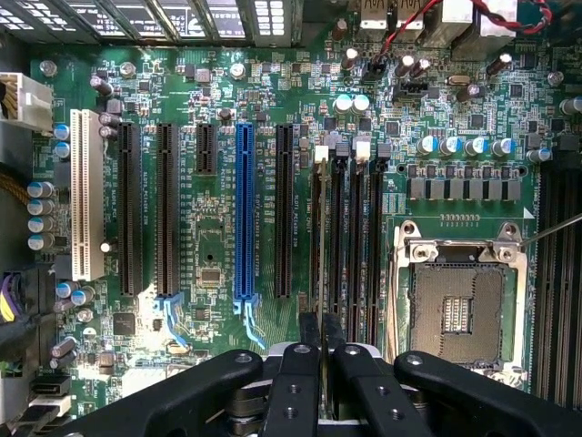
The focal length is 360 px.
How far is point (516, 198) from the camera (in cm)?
18.5
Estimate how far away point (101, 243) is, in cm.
18.3
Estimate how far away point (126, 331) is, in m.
0.192
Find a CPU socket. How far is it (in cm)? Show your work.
Position in the image: (459, 314)
Endpoints: (411, 312), (500, 315)
Apparent span = √((500 − 411)² + (315 − 312)²) = 89 px
True span ≈ 4.9 cm
Depth = focal length × true span / apparent span = 360 × 4.9 / 89 = 19.8 cm
